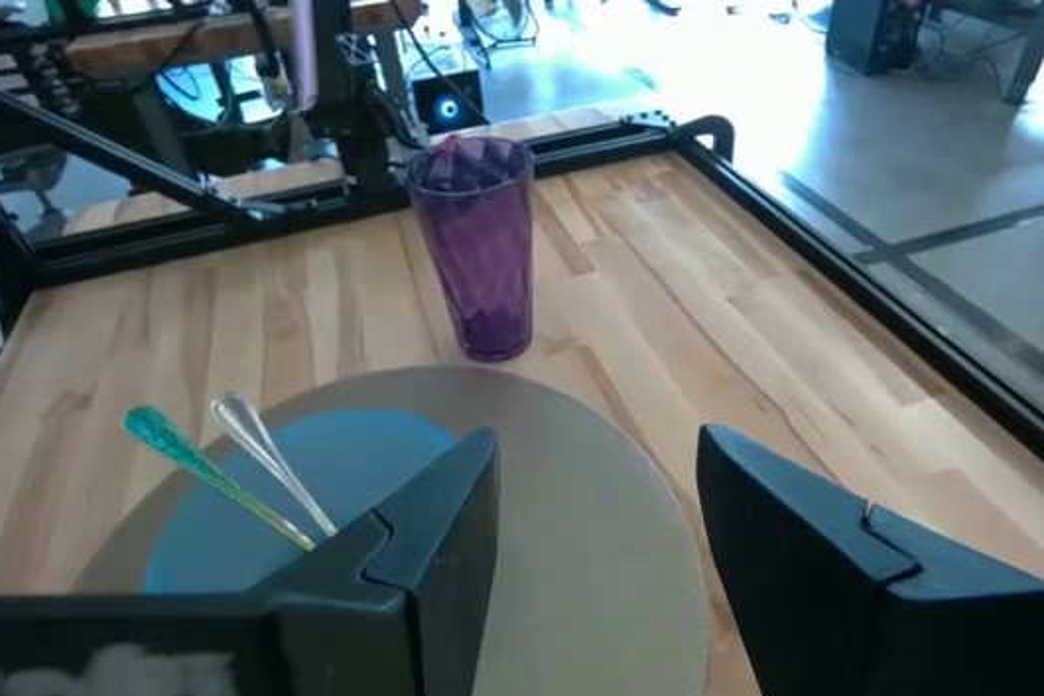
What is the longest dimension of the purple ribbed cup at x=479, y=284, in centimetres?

16.6 cm or so.

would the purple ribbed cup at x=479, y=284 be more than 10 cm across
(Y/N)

N

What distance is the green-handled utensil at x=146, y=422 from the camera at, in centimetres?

35.6 cm or so.

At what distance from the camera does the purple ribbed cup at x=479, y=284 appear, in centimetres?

Roughly 46.6 cm from the viewpoint.

